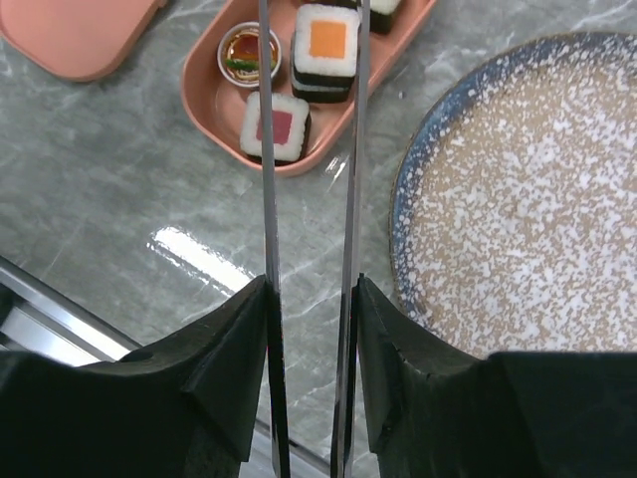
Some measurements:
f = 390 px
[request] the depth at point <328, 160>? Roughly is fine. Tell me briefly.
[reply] 28 centimetres, roughly.
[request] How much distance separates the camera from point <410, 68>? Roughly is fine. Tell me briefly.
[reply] Close to 28 centimetres.
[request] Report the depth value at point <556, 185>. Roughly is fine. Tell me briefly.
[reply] 27 centimetres, roughly.
